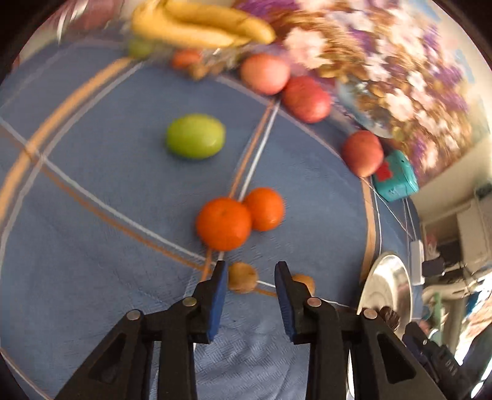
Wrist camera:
Prompt: Estimate the real-world distance between the teal box at (395, 181) and the green fruit at (197, 136). Reply in plain English.
Response: roughly 14.0 inches

Prompt: Does a 2 inches opening suffice to grasp the tangerine at (223, 224) across its width? True or false?
Response: True

Prompt: If I'm looking through this camera, how far away is the tangerine at (223, 224)? Reply in plain English.
Response: The tangerine at (223, 224) sits about 4.9 inches away.

Prompt: Looking at this photo, is the teal box at (395, 181) or the green fruit at (197, 136) farther from where the picture was taken? Reply in plain English.
Response: The teal box is the more distant one.

